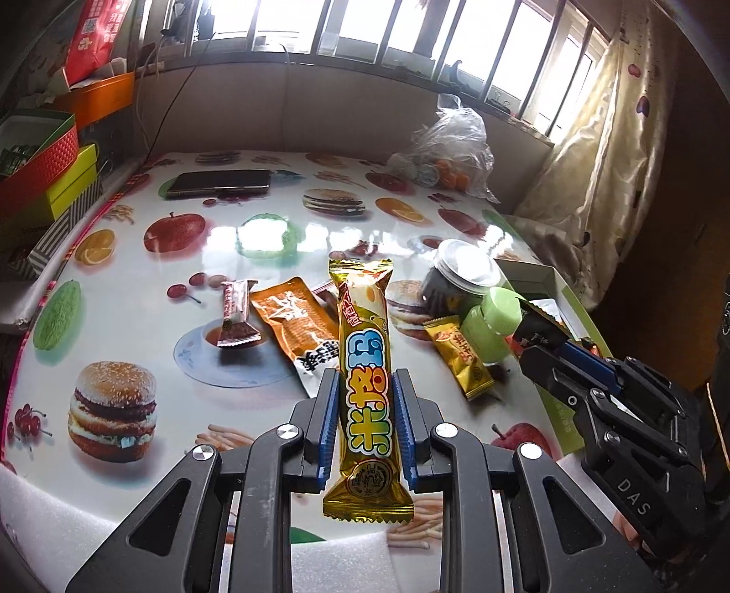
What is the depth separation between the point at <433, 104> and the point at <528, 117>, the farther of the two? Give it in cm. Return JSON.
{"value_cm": 10.6}
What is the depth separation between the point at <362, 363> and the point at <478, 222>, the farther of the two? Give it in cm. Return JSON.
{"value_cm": 35.6}
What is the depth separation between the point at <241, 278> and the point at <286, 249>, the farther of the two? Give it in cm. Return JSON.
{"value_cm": 4.1}
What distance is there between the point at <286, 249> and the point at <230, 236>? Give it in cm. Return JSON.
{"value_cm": 7.0}
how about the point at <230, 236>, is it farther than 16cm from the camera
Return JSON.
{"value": true}
